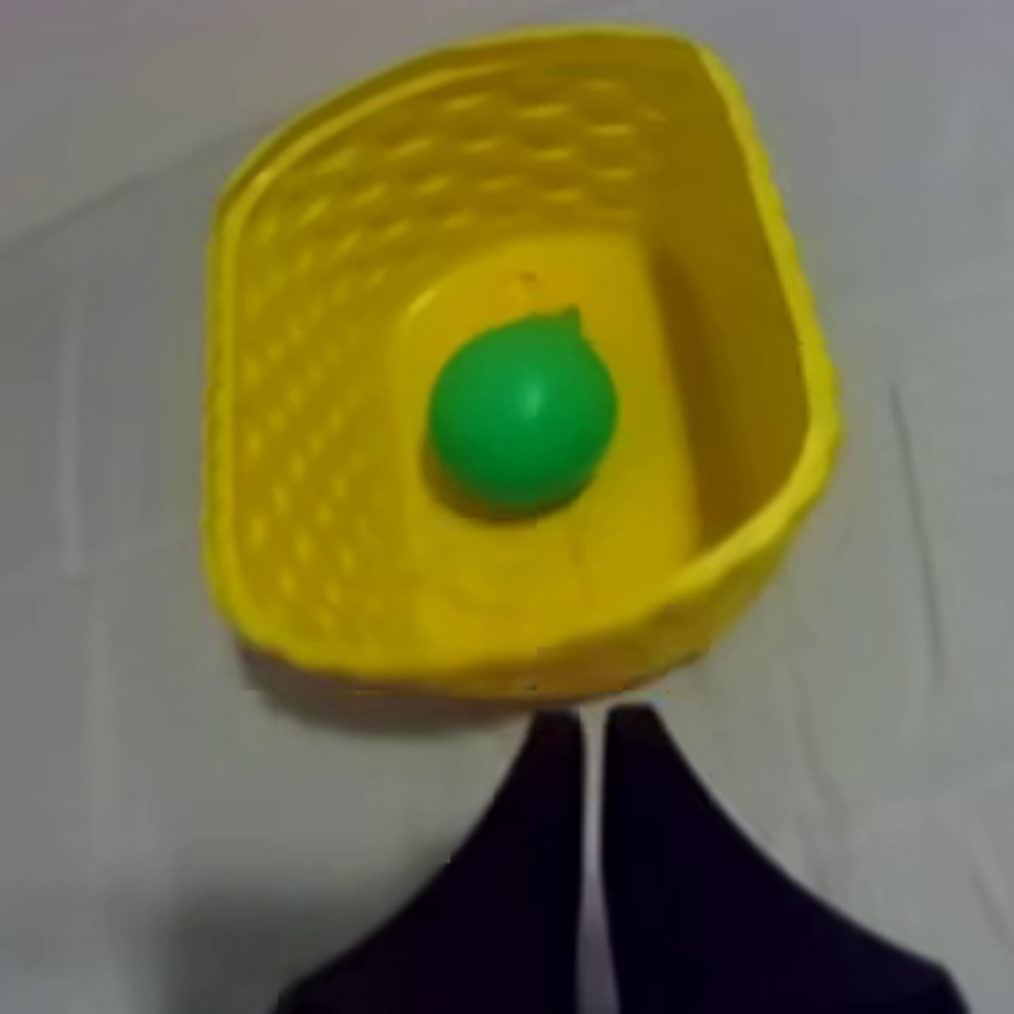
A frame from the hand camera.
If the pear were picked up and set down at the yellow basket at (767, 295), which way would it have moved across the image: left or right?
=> right
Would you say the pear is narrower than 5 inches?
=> yes
